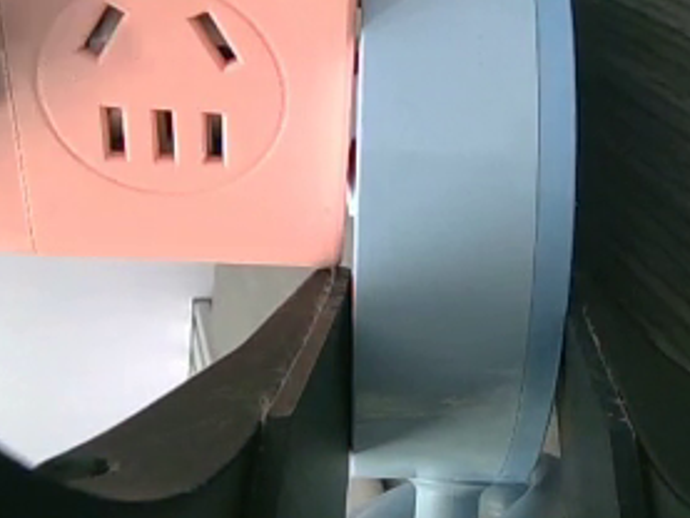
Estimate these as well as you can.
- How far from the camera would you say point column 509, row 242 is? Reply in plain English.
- The camera sees point column 509, row 242 at a depth of 4.7 in.
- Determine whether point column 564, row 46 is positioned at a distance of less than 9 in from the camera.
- yep
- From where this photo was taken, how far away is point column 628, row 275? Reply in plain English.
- The image puts point column 628, row 275 at a depth of 6.2 in.
